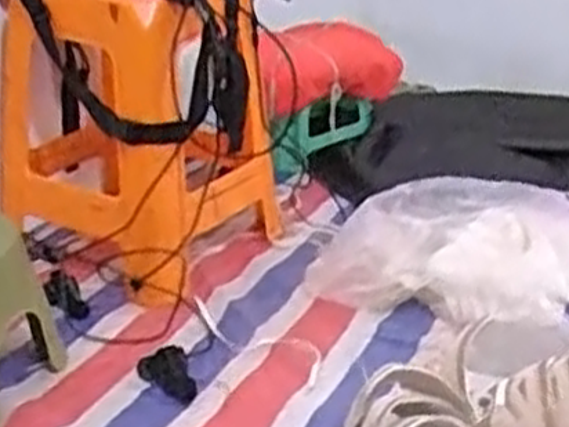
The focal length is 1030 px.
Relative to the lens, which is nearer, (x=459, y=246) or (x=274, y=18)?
(x=459, y=246)

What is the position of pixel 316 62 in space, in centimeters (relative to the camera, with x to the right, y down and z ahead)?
(6.9, -31.8, 220.5)

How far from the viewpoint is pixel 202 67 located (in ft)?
5.439

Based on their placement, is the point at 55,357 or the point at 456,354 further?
the point at 55,357

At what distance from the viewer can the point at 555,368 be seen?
4.030 feet

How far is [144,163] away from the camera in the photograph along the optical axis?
69.66 inches

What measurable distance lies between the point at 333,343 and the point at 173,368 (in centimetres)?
28.0

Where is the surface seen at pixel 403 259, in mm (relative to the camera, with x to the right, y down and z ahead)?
(201, 77, 1731)

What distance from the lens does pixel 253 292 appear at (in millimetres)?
1839

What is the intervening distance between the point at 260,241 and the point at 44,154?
1.640 ft

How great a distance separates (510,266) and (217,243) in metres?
0.619

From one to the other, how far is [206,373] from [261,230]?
53.8 centimetres

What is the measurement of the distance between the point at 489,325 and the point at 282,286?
0.501 m

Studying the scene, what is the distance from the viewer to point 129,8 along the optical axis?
1646mm

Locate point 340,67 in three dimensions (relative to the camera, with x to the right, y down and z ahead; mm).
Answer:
(123, -320, 2282)

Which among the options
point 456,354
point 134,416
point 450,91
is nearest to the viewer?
point 456,354

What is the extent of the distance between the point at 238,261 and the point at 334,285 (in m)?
0.248

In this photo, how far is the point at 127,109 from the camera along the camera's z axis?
1.856 metres

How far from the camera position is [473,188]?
1.874 metres

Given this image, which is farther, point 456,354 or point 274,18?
point 274,18

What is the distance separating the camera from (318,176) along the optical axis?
2190mm

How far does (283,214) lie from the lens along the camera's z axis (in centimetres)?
218.3

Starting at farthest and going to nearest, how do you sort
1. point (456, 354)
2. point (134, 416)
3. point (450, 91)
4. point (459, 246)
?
point (450, 91), point (459, 246), point (134, 416), point (456, 354)
